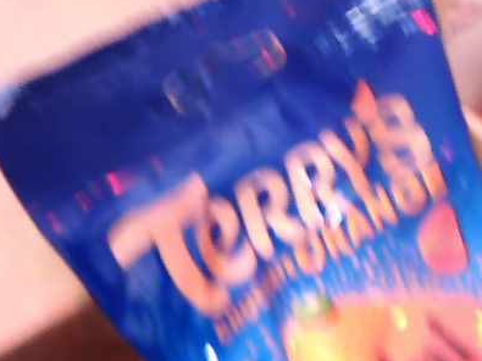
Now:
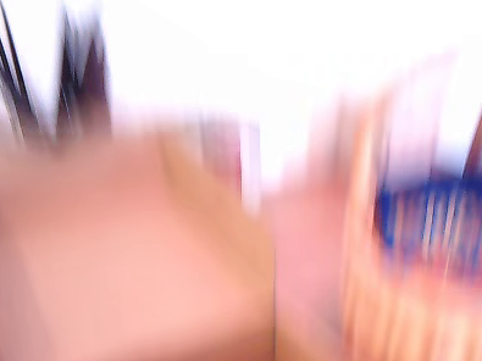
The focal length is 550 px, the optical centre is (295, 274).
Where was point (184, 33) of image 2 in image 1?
out of view
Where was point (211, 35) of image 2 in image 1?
out of view
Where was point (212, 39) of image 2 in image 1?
out of view
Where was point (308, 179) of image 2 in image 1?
out of view
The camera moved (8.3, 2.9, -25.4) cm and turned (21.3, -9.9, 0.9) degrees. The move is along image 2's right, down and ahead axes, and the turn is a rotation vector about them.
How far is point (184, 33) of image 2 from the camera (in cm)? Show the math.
Same point in image 1: out of view, so can't triangulate
Depth ≈ 66.3 cm
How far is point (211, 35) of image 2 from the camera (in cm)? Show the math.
Same point in image 1: out of view, so can't triangulate
Depth ≈ 68.1 cm
